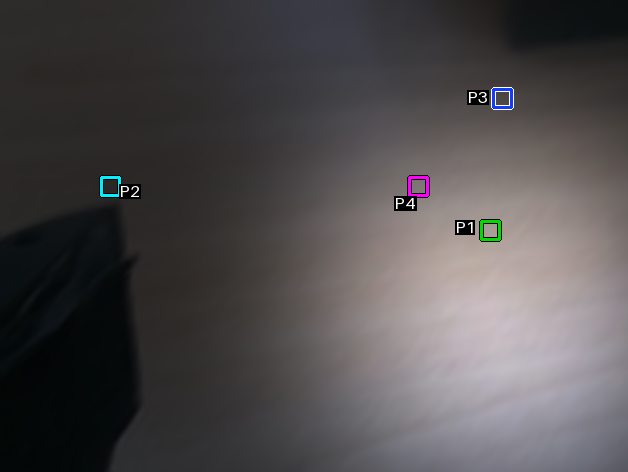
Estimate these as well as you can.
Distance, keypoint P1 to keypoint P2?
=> 7.7 centimetres
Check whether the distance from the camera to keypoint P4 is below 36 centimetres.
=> yes
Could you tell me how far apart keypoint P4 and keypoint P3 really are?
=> 3.4 centimetres
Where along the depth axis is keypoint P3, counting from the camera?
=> 19.8 centimetres
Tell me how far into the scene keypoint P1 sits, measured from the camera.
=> 17.5 centimetres
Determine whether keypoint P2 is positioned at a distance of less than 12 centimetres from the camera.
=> no
